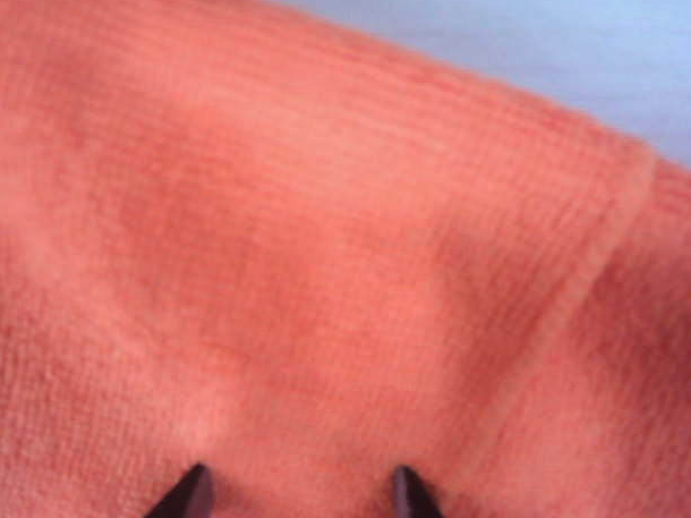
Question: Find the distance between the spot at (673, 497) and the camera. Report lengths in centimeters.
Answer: 9.2 cm

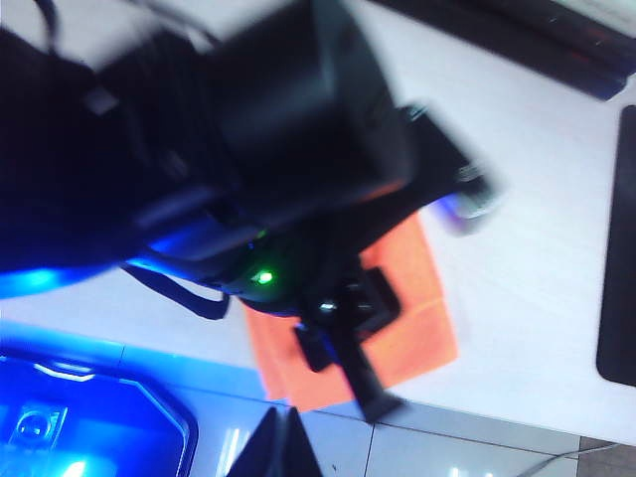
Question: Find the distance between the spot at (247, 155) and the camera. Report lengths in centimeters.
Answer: 11.4 cm

